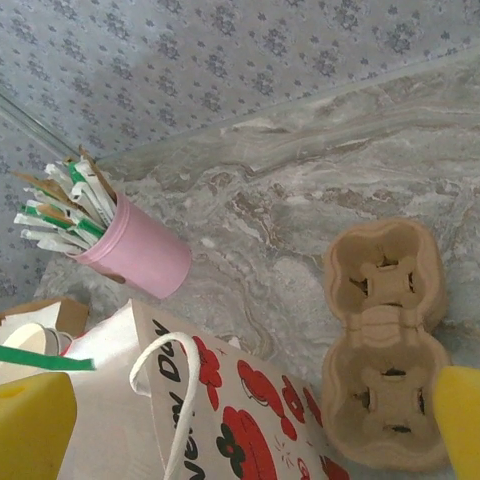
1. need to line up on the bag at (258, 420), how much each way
Right by 0.2 in, then down by 6.2 in
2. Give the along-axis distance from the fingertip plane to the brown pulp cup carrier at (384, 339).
7.6 in
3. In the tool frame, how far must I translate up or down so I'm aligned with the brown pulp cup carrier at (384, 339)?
Down by 5.7 in
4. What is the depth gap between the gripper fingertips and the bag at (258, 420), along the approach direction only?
4.9 in
